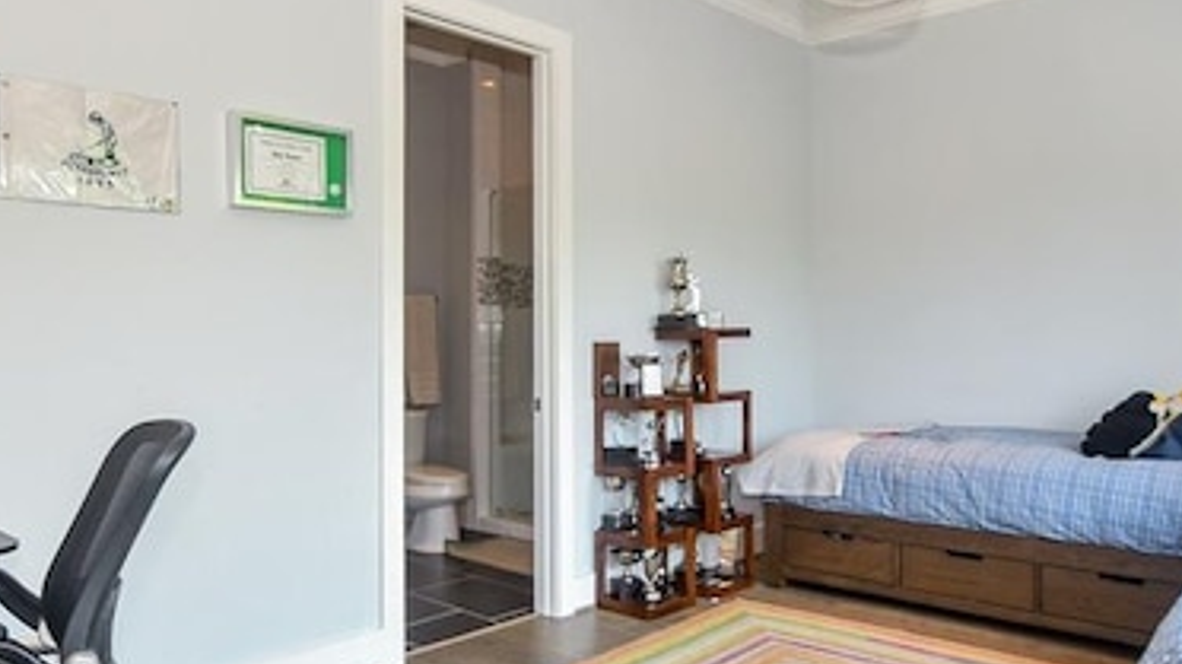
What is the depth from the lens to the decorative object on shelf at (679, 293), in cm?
418.4
